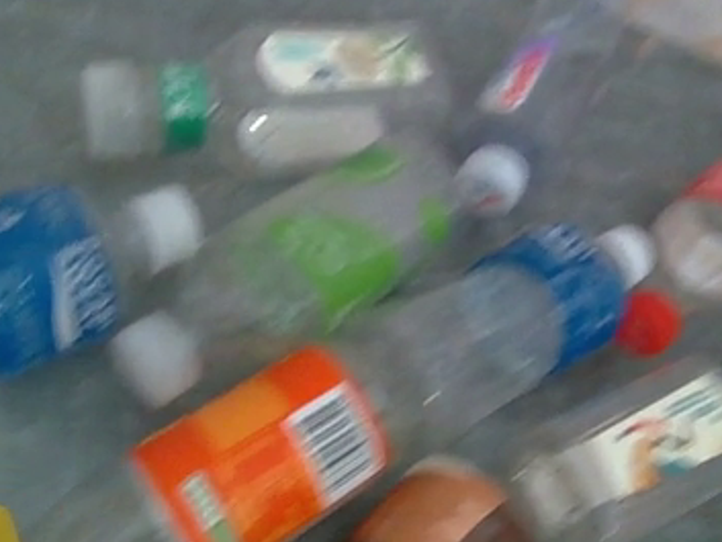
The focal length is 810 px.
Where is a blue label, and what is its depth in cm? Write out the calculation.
Position in the image: (25, 252)
Edge pixels: (1, 196), (62, 353)
Size in the image = √((62 - 1)² + (353 - 196)²) = 168 px
Physical size ≈ 5.9 cm
Distance = focal length · physical size / size in the image = 810 · 5.9 / 168 = 28.4 cm
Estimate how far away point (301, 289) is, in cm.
30.8
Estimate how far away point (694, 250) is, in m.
0.42
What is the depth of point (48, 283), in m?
0.27
